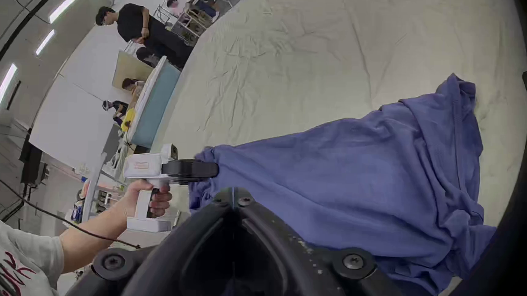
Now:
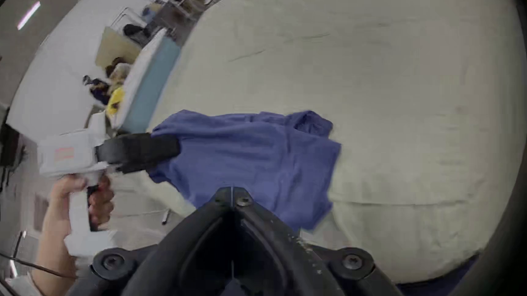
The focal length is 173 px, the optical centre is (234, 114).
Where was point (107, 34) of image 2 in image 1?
[121, 57]
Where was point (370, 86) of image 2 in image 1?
[285, 91]
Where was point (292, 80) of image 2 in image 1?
[237, 94]
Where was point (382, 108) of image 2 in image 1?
[290, 108]
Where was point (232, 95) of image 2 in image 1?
[204, 109]
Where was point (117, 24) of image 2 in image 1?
[130, 48]
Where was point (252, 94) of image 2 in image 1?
[214, 108]
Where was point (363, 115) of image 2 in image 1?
[274, 116]
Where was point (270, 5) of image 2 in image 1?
[239, 29]
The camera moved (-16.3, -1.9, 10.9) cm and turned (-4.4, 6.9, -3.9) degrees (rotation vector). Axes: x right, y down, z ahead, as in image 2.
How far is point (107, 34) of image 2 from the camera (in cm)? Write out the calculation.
Match in image 1: (121, 57)
Lens distortion: too large to triangulate
Depth by eye ≈ 248.3 cm
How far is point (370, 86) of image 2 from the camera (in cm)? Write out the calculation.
Match in image 1: (285, 91)
Lens distortion: too large to triangulate
Depth by eye ≈ 22.9 cm
